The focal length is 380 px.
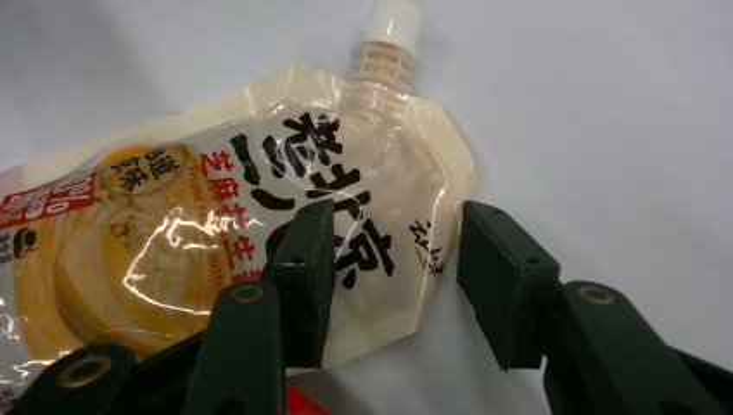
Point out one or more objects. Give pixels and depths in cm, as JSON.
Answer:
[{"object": "hard white cap", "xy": [389, 26], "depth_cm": 11.8}, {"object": "sauce pouch", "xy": [260, 215], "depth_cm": 10.5}]

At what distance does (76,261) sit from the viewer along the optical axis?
0.307 ft

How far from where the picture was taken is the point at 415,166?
9.3 centimetres

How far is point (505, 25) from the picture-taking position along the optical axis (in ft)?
0.45

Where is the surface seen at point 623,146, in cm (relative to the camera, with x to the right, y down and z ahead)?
(8.3, -2.0, 12.1)

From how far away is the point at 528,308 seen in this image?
6.7 cm

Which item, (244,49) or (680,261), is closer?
(680,261)

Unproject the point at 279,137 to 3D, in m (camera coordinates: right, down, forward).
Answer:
(-0.028, -0.022, 0.121)

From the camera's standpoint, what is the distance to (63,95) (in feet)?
0.45

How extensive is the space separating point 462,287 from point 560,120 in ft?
0.23

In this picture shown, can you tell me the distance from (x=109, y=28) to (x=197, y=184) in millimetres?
89

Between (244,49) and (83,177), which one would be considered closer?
(83,177)

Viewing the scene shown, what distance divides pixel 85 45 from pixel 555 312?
7.03 inches

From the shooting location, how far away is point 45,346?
0.287 ft

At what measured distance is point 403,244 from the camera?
0.09 m

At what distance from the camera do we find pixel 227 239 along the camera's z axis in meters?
0.10

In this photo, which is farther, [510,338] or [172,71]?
[172,71]
